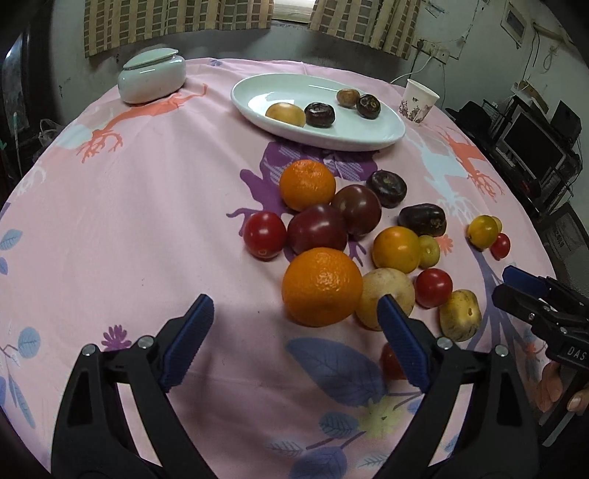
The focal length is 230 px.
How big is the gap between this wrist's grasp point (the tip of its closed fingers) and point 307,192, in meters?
0.074

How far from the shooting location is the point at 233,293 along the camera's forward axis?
138mm

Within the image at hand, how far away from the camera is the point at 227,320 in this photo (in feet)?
0.418

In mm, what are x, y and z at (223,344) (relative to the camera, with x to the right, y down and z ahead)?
(-42, 65, 118)

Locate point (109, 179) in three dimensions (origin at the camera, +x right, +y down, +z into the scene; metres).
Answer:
(-0.191, -0.056, 0.171)

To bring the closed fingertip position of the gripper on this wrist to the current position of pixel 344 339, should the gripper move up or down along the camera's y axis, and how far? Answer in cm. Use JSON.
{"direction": "down", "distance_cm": 3.3}

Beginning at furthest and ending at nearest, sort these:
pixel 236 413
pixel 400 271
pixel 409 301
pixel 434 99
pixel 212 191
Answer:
pixel 434 99
pixel 212 191
pixel 400 271
pixel 409 301
pixel 236 413

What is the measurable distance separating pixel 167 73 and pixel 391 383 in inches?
19.26

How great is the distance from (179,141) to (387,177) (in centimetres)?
23.1

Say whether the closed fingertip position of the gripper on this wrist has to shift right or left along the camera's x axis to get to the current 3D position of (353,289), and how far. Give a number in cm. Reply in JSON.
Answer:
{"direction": "right", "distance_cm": 3.2}

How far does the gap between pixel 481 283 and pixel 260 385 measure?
0.757 feet

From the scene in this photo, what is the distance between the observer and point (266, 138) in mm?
236

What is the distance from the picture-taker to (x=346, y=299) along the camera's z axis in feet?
0.374

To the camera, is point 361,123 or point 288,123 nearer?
point 288,123

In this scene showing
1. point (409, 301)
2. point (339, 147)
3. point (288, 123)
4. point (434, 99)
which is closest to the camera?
point (409, 301)

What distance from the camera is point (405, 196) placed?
0.228 meters

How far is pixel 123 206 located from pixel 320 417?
0.219 metres

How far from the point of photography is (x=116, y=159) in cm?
18.8

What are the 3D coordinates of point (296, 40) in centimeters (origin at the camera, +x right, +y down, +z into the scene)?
(0.7, -85.7, 73.2)

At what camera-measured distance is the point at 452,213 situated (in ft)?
0.751

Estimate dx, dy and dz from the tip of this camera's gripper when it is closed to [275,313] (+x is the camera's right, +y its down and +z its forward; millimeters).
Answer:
(-11, 15, 5)

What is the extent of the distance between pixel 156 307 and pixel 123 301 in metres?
0.027

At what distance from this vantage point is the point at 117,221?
148 millimetres

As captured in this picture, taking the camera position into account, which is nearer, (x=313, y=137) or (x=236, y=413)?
(x=236, y=413)

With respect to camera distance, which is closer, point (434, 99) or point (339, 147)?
point (339, 147)

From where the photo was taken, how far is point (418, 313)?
0.148 meters

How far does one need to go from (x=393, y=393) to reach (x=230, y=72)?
21.13 inches
